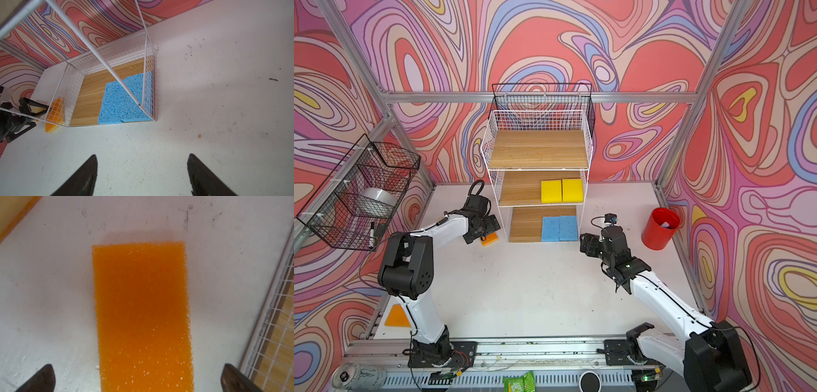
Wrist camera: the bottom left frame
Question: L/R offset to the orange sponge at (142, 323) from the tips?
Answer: 0.5 centimeters to the right.

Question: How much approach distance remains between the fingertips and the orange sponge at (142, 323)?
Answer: ~3.7 centimeters.

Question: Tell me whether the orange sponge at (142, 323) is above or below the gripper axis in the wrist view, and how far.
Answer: 0.3 centimeters up.

